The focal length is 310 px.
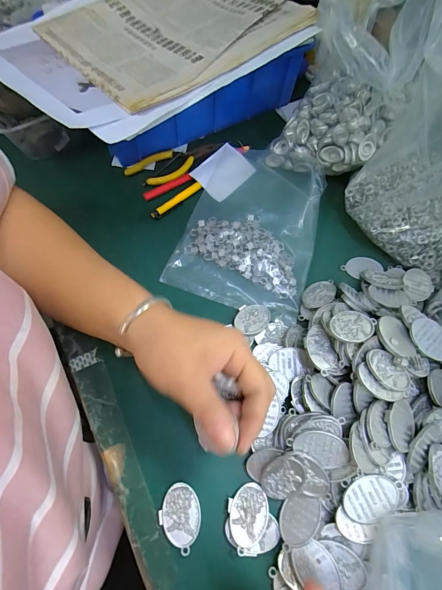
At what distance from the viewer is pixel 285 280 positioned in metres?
0.33

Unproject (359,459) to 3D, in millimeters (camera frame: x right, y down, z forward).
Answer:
(105, 125, 235)

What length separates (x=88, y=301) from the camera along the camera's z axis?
0.759ft

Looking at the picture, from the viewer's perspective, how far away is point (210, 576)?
234 mm

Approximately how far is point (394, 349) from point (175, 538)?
0.765ft

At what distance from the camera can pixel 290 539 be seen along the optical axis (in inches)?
9.32

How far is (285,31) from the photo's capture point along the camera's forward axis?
0.36m

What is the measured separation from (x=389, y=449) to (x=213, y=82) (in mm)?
382

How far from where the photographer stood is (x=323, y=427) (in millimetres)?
247

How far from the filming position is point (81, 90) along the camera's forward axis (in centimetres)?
31.7

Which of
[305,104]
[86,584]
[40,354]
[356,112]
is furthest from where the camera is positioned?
[305,104]

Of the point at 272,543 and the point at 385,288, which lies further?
the point at 385,288

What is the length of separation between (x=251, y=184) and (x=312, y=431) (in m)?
0.29

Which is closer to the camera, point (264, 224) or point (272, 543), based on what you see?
point (272, 543)

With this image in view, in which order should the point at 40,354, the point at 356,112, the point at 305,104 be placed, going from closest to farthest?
1. the point at 40,354
2. the point at 356,112
3. the point at 305,104

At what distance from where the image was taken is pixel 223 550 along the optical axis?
0.24 meters

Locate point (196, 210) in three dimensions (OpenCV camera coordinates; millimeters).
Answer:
(-29, -98, 361)

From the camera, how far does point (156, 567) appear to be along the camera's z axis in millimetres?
235

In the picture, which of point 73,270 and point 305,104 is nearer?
point 73,270

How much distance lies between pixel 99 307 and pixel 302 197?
0.26m

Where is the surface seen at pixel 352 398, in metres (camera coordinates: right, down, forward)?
(0.112, 0.088, 0.264)

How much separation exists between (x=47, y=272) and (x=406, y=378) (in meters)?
0.30

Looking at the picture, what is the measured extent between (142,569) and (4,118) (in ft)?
1.60
